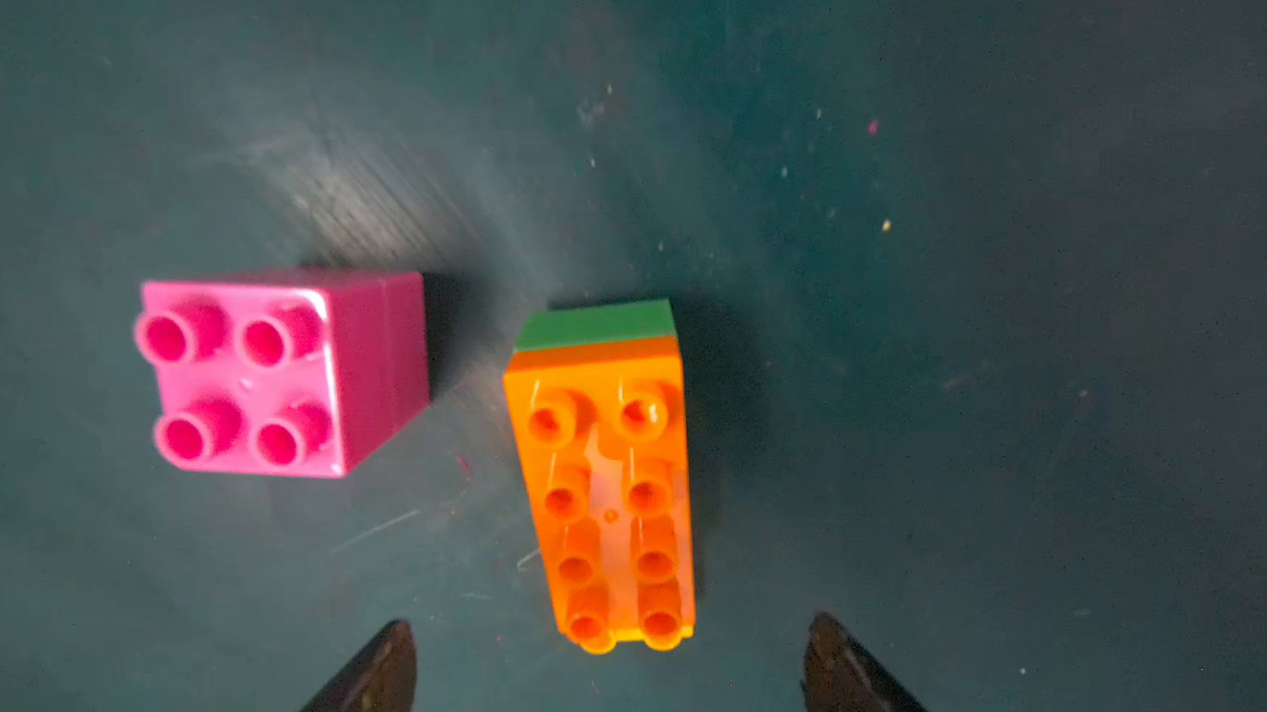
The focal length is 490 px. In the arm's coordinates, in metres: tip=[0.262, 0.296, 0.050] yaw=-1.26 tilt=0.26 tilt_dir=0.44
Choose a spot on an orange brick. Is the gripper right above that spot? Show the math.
Orange brick: at (598, 396)
Where the gripper would land: (594, 615)
Gap right in the image ≈ 0.001 m
Gap up in the image ≈ 0.047 m
Image right, in the arm's axes = (cos(yaw), sin(yaw)) = (cos(-1.26), sin(-1.26)) = (0.306, -0.952)
Image up, in the arm's axes = (-sin(yaw), cos(yaw)) = (0.952, 0.306)
Move = gap right × image right + gap up × image up = 0.001 × (0.306, -0.952) + 0.047 × (0.952, 0.306) = (0.045, 0.013) m
New position = tip + move = (0.262, 0.296) + (0.045, 0.013) = (0.307, 0.309) m
Distance to move = √(0.045² + 0.013²) = 0.047 m
Lined up (within 0.02 m)? 0.047 ≥ 0.02, so no
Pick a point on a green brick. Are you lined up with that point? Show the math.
Green brick: at (633, 321)
Where the gripper would land: (594, 615)
Gap right in the image ≈ 0.008 m
Gap up in the image ≈ 0.058 m
Image right, in the arm's axes = (cos(yaw), sin(yaw)) = (cos(-1.26), sin(-1.26)) = (0.306, -0.952)
Image up, in the arm's axes = (-sin(yaw), cos(yaw)) = (0.952, 0.306)
Move = gap right × image right + gap up × image up = 0.008 × (0.306, -0.952) + 0.058 × (0.952, 0.306) = (0.058, 0.010) m
New position = tip + move = (0.262, 0.296) + (0.058, 0.010) = (0.320, 0.306) m
Distance to move = √(0.058² + 0.010²) = 0.059 m
Lined up (within 0.02 m)? 0.059 ≥ 0.02, so no
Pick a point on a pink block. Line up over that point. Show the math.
Pink block: at (289, 357)
Where the gripper would land: (594, 615)
Gap right in the image ≈ -0.049 m
Gap up in the image ≈ 0.056 m
Image right, in the arm's axes = (cos(yaw), sin(yaw)) = (cos(-1.26), sin(-1.26)) = (0.306, -0.952)
Image up, in the arm's axes = (-sin(yaw), cos(yaw)) = (0.952, 0.306)
Move = gap right × image right + gap up × image up = -0.049 × (0.306, -0.952) + 0.056 × (0.952, 0.306) = (0.038, 0.064) m
New position = tip + move = (0.262, 0.296) + (0.038, 0.064) = (0.300, 0.360) m
Distance to move = √(0.038² + 0.064²) = 0.074 m
Lined up before the move (within 0.02 m)? 0.074 ≥ 0.02, so no
